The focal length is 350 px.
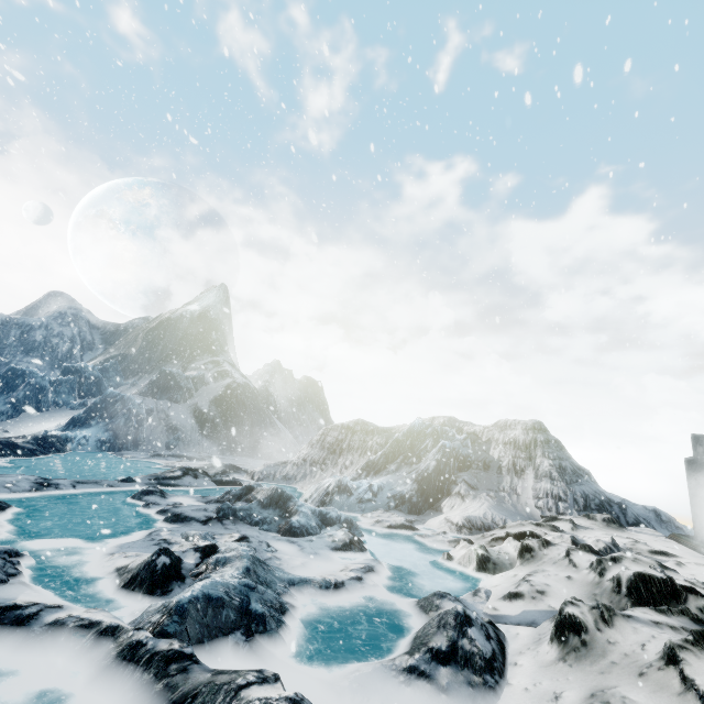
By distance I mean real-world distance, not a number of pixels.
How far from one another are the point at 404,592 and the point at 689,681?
5207 millimetres

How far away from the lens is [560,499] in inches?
637

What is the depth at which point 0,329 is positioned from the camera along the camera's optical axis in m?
74.6

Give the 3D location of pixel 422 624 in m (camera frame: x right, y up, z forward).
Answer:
(1.22, -4.67, 6.04)

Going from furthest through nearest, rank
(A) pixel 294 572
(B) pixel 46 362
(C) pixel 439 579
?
(B) pixel 46 362, (C) pixel 439 579, (A) pixel 294 572

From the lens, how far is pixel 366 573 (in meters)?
8.04

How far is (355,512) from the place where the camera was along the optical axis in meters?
15.8

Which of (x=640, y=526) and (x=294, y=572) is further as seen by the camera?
(x=640, y=526)

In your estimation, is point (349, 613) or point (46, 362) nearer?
point (349, 613)

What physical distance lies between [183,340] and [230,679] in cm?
6588

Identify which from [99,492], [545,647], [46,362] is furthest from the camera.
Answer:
[46,362]

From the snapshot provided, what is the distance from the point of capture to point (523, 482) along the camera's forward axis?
17.9m

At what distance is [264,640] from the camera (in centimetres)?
493

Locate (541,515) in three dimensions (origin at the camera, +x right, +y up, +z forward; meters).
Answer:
(8.55, -7.36, 15.86)

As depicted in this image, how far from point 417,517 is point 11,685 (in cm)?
1445

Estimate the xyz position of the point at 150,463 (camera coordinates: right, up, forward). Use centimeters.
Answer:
(-1589, -879, 2770)

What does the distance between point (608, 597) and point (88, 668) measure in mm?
7990

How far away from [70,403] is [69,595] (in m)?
48.3

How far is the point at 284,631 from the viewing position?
524 centimetres

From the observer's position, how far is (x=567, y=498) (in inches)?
636

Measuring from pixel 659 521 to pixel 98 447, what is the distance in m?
40.7

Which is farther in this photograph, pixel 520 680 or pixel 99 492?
pixel 99 492

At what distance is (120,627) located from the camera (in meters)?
4.64
